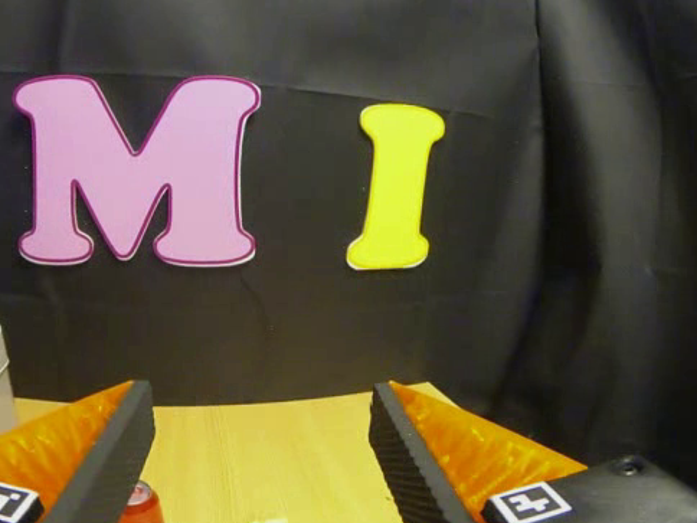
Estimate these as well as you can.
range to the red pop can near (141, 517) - 36 centimetres
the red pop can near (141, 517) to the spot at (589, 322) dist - 81 centimetres
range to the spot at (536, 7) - 88 centimetres
